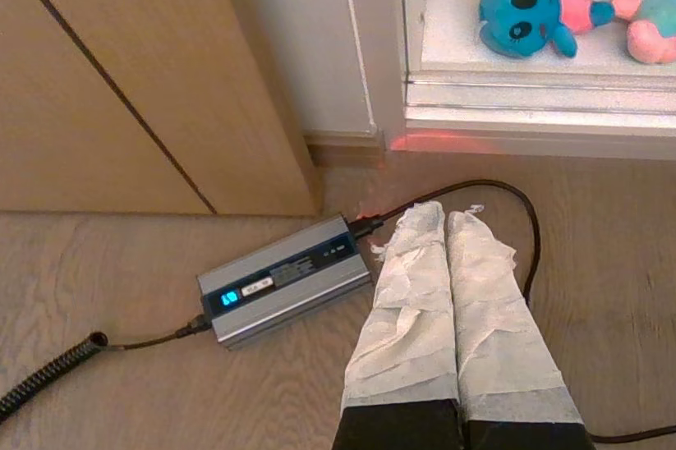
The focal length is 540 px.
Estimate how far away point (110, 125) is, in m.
0.626
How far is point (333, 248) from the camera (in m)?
0.766
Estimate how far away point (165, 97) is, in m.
0.577
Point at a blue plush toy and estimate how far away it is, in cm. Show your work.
Location: (539, 8)
Opposite edges: (480, 6), (612, 6)
Size in pixels = 612 - 480 = 132 px
Real size ≈ 19.6 cm
Depth = focal length × real size / size in pixels = 540 × 19.6 / 132 = 80.2 cm
